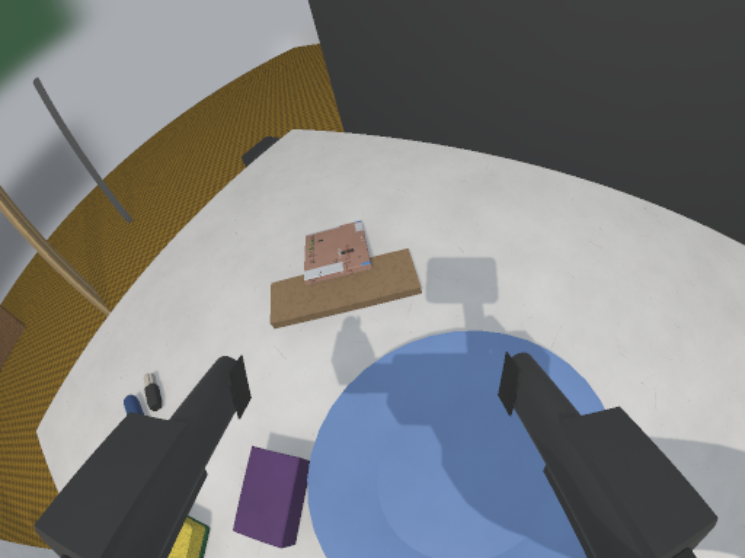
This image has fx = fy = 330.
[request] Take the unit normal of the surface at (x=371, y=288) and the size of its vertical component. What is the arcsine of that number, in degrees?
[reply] 90
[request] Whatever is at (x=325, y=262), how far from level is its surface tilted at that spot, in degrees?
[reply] 10
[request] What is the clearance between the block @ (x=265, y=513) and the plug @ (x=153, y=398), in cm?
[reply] 12
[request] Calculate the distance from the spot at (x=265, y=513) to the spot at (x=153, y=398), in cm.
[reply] 16
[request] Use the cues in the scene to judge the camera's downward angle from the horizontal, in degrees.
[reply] 52
